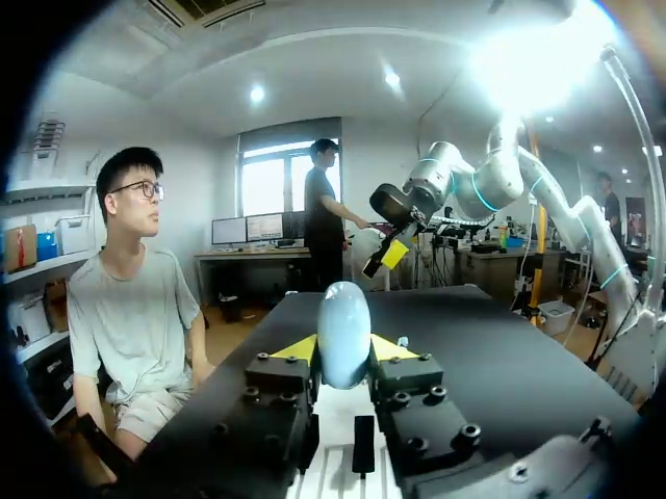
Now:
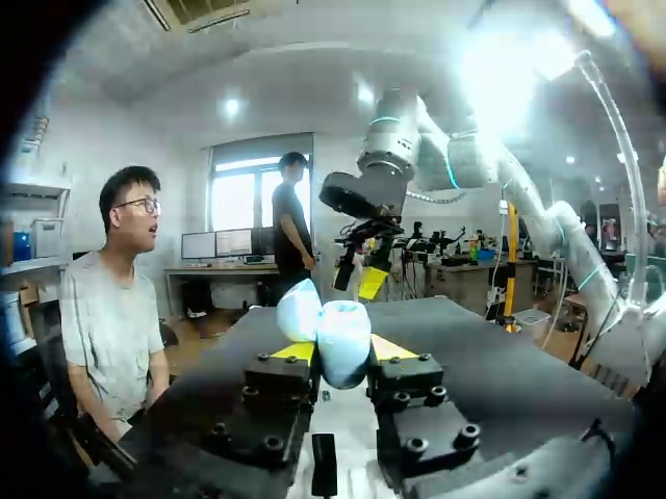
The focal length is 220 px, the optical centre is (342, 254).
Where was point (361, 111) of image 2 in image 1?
[387, 94]
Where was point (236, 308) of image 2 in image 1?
[267, 291]
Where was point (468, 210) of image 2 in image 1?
hidden
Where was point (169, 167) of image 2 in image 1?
[195, 156]
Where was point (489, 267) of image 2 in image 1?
[518, 256]
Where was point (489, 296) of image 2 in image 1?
[517, 285]
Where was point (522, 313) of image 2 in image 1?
[548, 305]
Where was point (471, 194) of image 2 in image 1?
hidden
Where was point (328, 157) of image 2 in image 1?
[357, 140]
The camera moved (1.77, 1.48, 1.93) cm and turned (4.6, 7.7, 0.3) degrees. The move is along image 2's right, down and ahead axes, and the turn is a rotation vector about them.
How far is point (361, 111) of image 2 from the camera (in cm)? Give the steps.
Same point in image 1: (387, 94)
Lens distortion: too large to triangulate
Depth by eye ≈ 222.7 cm
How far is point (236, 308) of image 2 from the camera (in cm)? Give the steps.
Same point in image 1: (267, 291)
Lens distortion: too large to triangulate
Depth by eye ≈ 265.9 cm
